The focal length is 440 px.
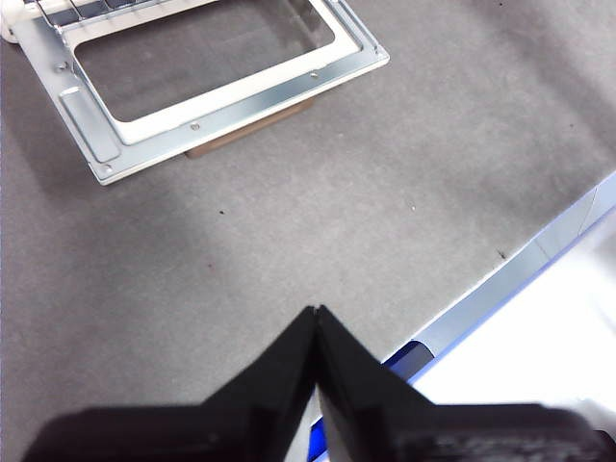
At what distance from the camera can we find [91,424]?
5.5 centimetres

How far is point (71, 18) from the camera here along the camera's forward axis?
0.384 meters

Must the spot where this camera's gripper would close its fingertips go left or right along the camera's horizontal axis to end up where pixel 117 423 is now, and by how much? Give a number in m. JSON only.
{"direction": "left", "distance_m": 0.025}

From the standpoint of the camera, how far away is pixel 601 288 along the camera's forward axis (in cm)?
44.4

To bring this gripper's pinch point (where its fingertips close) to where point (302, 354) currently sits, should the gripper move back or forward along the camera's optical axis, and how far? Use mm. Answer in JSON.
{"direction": "back", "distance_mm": 34}

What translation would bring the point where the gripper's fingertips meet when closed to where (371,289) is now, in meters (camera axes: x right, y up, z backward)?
(0.050, -0.025, -0.258)

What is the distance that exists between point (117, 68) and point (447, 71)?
0.350m

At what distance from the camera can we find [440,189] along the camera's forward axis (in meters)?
0.445

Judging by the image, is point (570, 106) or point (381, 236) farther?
point (570, 106)

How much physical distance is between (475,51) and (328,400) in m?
0.528

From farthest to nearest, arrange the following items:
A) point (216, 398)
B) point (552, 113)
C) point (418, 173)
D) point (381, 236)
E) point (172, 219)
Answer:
point (552, 113)
point (418, 173)
point (381, 236)
point (172, 219)
point (216, 398)

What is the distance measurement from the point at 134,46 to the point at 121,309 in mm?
256

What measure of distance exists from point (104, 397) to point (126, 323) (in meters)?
0.054

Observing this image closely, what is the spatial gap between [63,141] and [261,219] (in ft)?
0.597

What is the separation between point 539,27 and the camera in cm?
56.5

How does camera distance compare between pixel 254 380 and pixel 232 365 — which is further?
pixel 232 365

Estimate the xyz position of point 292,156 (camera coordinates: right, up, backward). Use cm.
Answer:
(-2.2, 7.3, -42.2)

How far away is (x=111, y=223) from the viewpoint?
362 millimetres

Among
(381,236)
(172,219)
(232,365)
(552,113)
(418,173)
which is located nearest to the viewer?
(232,365)

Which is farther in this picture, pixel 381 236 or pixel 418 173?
pixel 418 173

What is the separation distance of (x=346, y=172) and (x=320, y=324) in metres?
0.325

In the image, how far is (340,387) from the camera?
85 mm

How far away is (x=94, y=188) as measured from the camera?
0.370 m

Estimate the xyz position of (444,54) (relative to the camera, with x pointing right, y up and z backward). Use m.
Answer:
(0.150, 0.207, -0.512)

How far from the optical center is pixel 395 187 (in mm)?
434

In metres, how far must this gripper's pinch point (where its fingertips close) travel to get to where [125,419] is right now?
0.081

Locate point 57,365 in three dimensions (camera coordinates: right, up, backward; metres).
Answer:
(-0.187, -0.097, -0.318)
